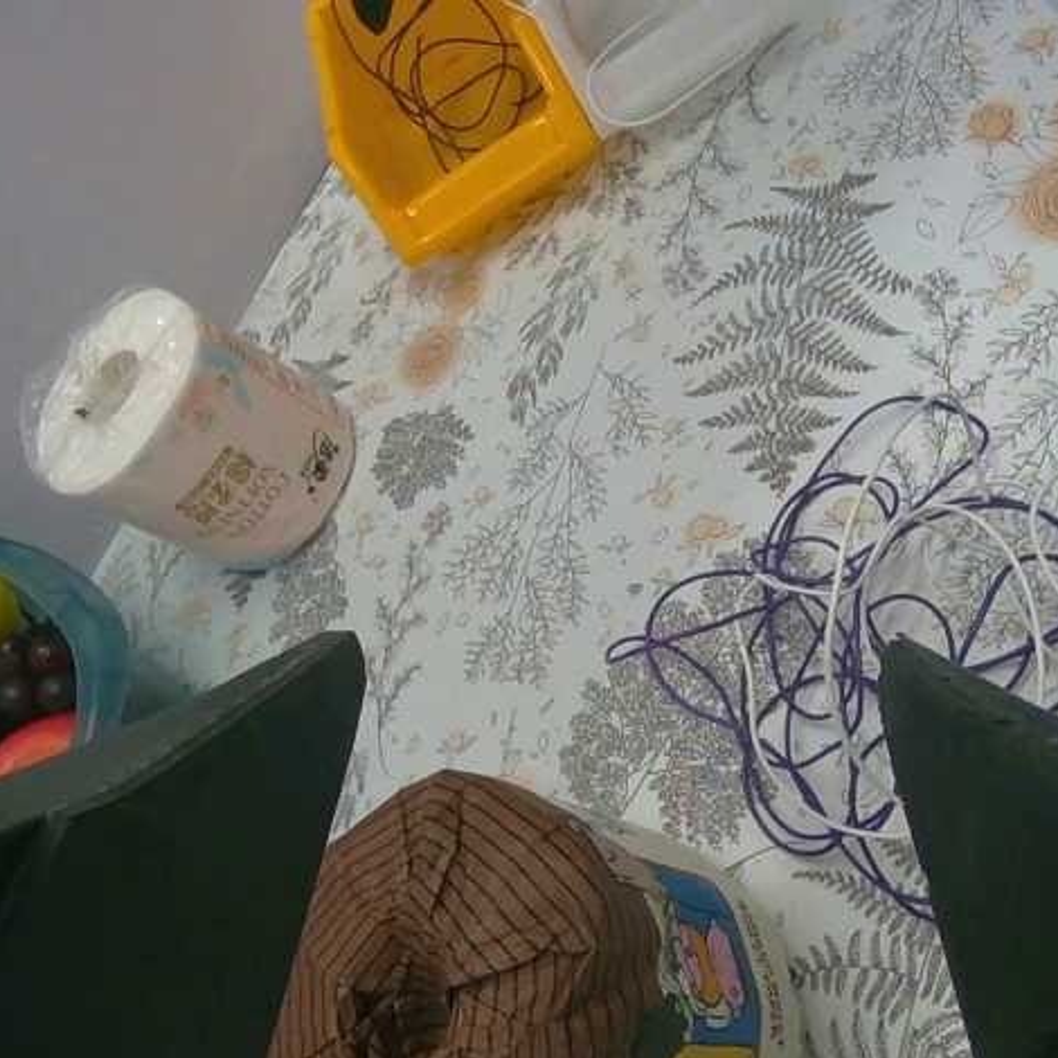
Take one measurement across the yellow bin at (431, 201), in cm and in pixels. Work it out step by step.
True size ≈ 12.2 cm
Edge pixels: (331, 156), (543, 41)
Size in the image = √((543 − 331)² + (156 − 41)²) = 241 px
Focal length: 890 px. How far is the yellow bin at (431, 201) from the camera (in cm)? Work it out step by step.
Depth = focal length × true size ÷ size in the image = 890 × 12.2 ÷ 241 = 45.1 cm
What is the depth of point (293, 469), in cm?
44.0
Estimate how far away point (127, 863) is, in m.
0.080
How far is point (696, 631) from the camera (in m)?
0.348
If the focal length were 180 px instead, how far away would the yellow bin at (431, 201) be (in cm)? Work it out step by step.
Depth = focal length × true size ÷ size in the image = 180 × 12.2 ÷ 241 = 9.1 cm
